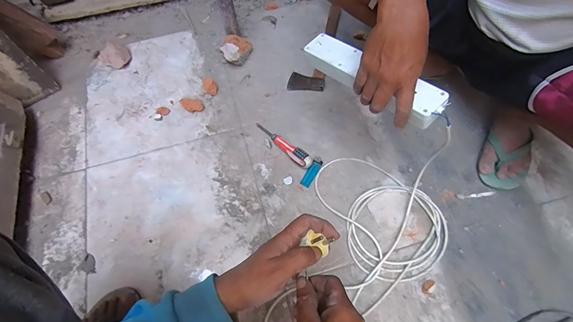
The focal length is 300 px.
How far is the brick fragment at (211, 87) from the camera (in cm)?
82.4
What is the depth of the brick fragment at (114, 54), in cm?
86.5
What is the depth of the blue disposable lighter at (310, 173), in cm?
71.6
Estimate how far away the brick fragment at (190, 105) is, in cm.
80.5
